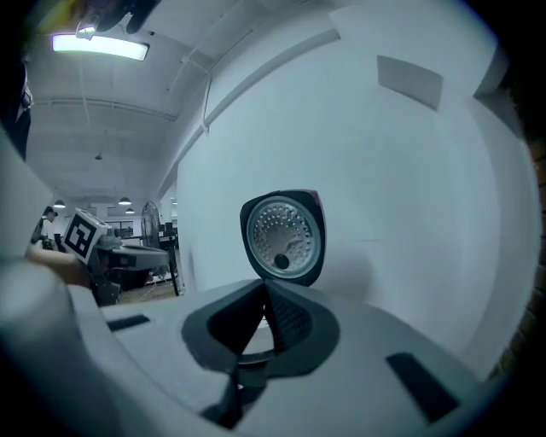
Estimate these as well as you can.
Given the spot at pixel [200, 279] and the spot at pixel [326, 189], the farther one from the lens is the spot at pixel [200, 279].
Relative to the camera, the spot at pixel [190, 281] is deeper than the spot at pixel [243, 103] by 69 cm.
The spot at pixel [197, 114] has a depth from the camera of 112 cm.
The scene depth at the spot at pixel [255, 123] is 64 cm.
